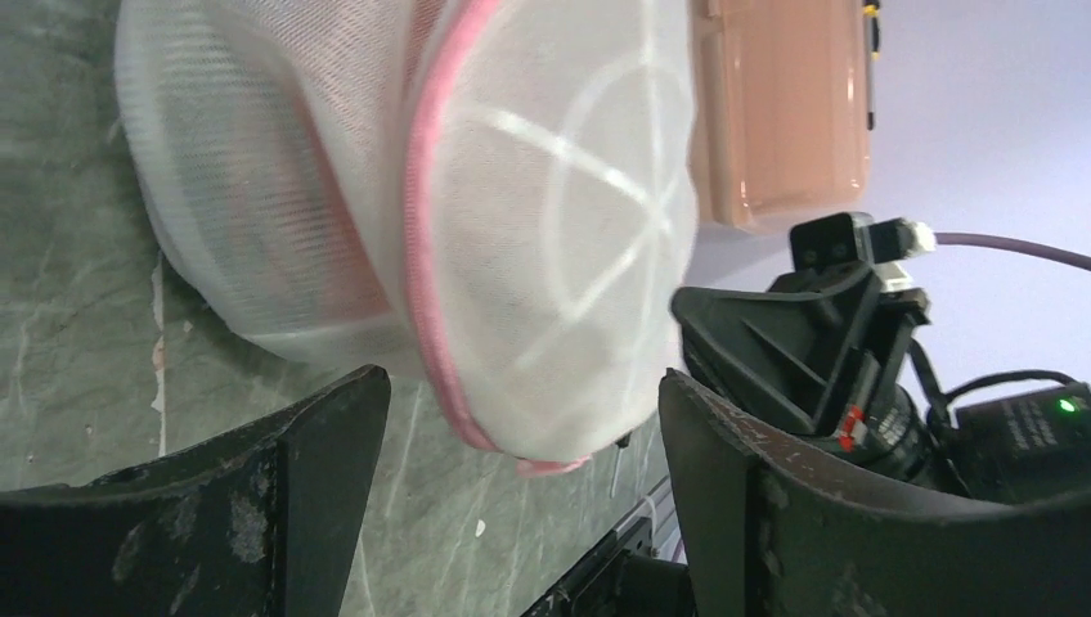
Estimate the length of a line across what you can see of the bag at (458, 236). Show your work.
Physical size ~ 16.9 cm
Edges: (157, 236), (692, 236)
Size in the image = 692 - 157 = 535 px
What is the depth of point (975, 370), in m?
0.599
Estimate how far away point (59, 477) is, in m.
0.149
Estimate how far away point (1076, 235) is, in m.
0.559
